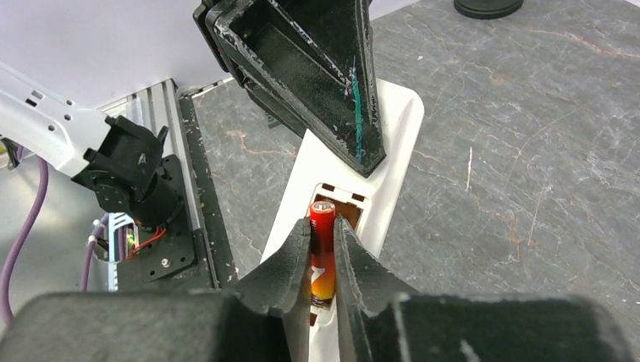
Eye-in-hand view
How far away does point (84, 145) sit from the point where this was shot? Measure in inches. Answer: approx. 14.4 inches
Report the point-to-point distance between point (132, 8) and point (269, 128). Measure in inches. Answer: approx. 11.8 inches
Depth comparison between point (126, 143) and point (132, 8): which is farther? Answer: point (132, 8)
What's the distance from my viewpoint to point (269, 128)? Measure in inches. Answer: approx. 22.3 inches
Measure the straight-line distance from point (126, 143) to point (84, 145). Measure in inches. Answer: approx. 1.7 inches
